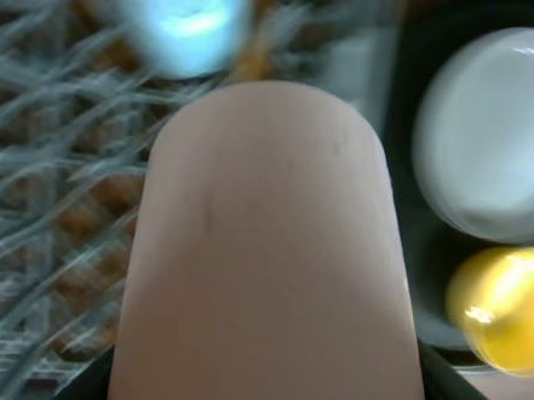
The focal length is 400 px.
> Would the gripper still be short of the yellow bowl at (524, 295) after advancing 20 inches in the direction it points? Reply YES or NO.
NO
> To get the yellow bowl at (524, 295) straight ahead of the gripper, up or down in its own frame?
Move down.
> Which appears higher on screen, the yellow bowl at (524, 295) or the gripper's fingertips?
The yellow bowl at (524, 295) is higher in the photo.
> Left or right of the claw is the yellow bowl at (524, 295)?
Confirmed: right.
